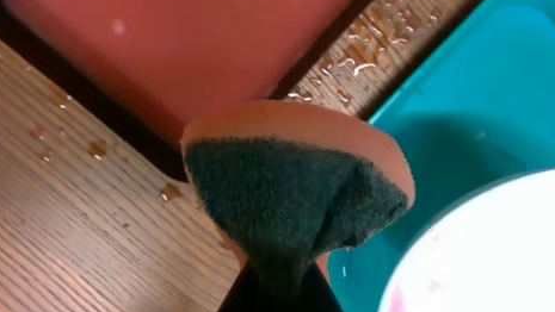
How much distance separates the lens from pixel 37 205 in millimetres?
269

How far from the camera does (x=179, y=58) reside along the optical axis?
0.25 meters

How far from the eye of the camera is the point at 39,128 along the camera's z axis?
10.20 inches

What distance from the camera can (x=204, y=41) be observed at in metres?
0.25

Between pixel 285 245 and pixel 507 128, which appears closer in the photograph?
pixel 285 245

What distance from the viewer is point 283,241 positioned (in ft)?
0.24

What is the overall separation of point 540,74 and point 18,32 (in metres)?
0.35

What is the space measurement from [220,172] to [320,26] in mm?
206

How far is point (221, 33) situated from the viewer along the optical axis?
0.25 m

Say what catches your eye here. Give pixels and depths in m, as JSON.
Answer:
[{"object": "red tray", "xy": [208, 7], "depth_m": 0.245}]

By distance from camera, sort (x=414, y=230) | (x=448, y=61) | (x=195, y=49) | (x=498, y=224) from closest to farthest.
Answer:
(x=498, y=224), (x=195, y=49), (x=448, y=61), (x=414, y=230)

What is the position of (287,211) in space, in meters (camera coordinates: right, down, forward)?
(0.002, 0.010, 0.071)

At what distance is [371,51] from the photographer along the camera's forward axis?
0.878 ft

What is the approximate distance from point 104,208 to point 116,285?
58 mm

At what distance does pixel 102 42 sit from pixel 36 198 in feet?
0.39

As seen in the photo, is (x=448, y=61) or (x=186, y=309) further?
(x=186, y=309)

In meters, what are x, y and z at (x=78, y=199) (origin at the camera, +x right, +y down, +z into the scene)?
(-0.139, 0.030, 0.271)

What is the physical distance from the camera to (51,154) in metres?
0.26
